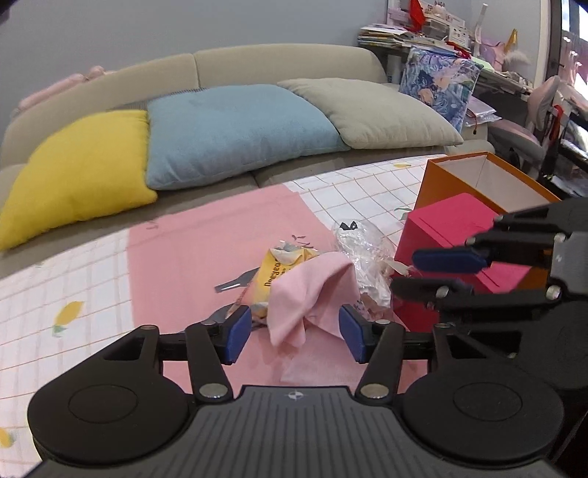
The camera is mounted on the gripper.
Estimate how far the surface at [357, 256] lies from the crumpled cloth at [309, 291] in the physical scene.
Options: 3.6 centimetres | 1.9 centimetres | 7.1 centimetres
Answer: 7.1 centimetres
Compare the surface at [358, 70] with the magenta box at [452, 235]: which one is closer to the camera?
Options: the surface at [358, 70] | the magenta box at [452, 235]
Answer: the magenta box at [452, 235]
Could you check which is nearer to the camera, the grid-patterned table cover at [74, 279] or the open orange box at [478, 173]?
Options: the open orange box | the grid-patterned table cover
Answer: the grid-patterned table cover
